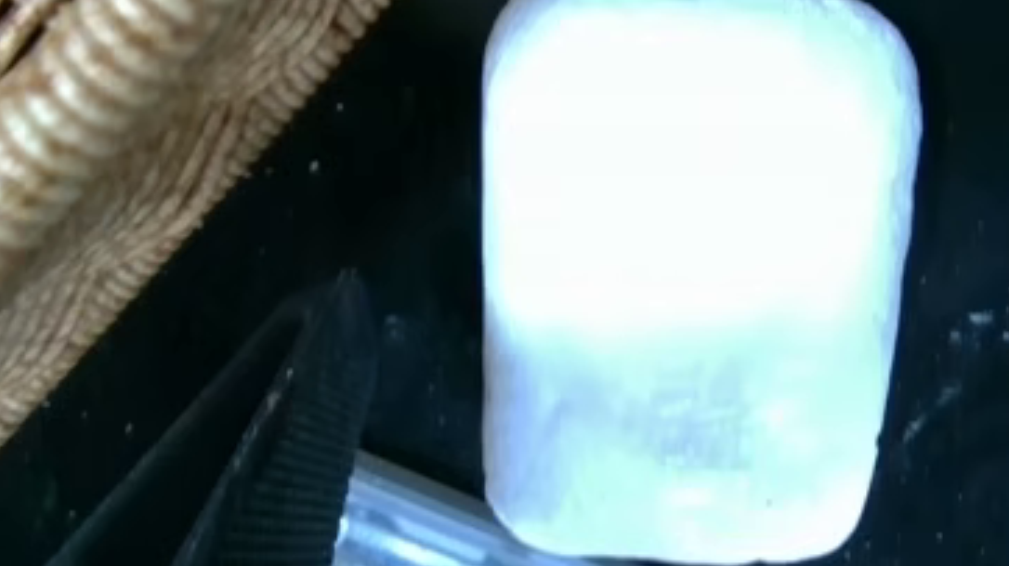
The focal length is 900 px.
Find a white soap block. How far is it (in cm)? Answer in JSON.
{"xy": [701, 115], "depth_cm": 11.7}
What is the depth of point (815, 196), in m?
0.12
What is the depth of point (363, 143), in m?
0.14
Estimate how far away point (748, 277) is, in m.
0.12
